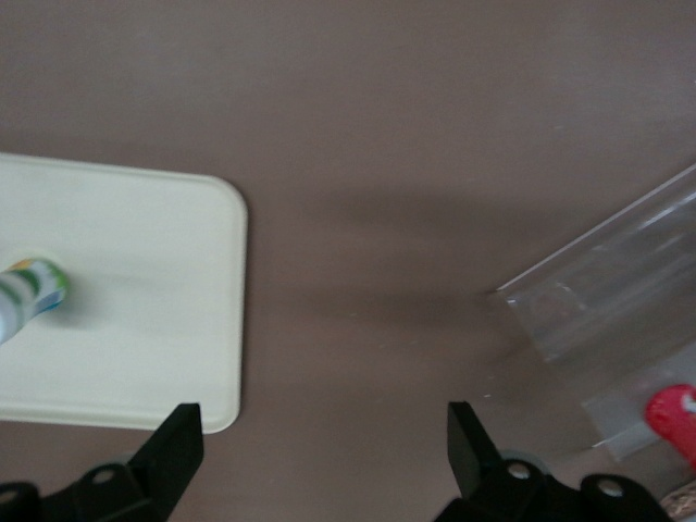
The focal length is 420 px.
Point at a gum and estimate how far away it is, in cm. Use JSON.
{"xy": [30, 291], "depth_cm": 34.8}
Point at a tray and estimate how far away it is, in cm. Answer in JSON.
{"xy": [153, 314], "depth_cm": 40.7}
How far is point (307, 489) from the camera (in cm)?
48.1
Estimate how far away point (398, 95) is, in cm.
35.4
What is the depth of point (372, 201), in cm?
38.1
